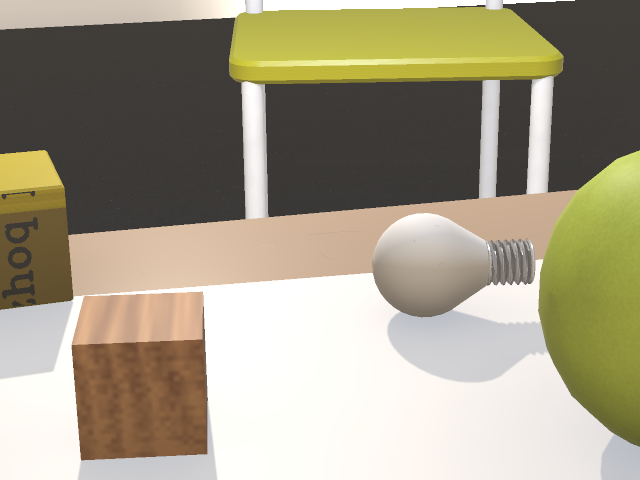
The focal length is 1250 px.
Which object lies further away from the lens, pixel column 22, row 287 or the block at column 141, row 376?
a. the block at column 141, row 376 b. pixel column 22, row 287
b
Which object lies further away from the lens, pixel column 255, row 278 or pixel column 20, row 148?
a. pixel column 20, row 148 b. pixel column 255, row 278
a
Which object lies further away from the lens, pixel column 553, row 299 or pixel column 512, row 50?
a. pixel column 512, row 50 b. pixel column 553, row 299
a
Which object lies further away from the lens, pixel column 437, row 120 or the bulb at column 443, row 264?
a. pixel column 437, row 120 b. the bulb at column 443, row 264
a
At what distance from the camera does pixel column 67, row 369 appear?
a. 11.7 cm b. 20.1 cm c. 34.3 cm
c
Taking depth into account, what's the distance between the block at column 141, row 376 and the bulb at column 443, row 264?
a. 10.6 cm b. 46.1 cm c. 22.1 cm
a
Work out how far pixel column 255, row 278 is from pixel column 437, row 120.
a. 281.8 cm b. 28.9 cm c. 61.8 cm d. 131.9 cm
a
Measure how far pixel column 20, row 148 and pixel column 512, row 50 are from each other.
a. 163.4 cm b. 93.5 cm
a
